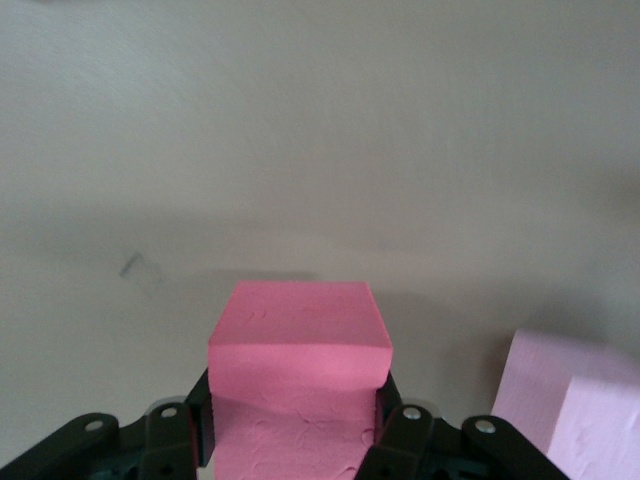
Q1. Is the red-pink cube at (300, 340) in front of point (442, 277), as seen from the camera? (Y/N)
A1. Y

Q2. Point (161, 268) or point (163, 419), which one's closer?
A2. The closer one is point (163, 419).

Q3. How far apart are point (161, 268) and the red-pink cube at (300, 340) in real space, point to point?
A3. It comes to 14.1 centimetres.

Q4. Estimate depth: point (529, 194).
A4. It's about 22.8 centimetres away.

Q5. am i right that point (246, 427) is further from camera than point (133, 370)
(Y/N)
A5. N

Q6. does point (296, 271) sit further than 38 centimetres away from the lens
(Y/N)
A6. N

